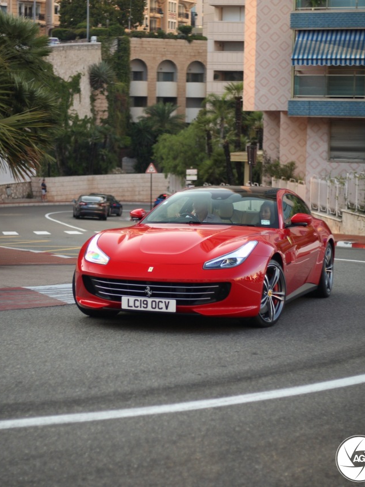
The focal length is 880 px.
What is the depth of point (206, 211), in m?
9.422
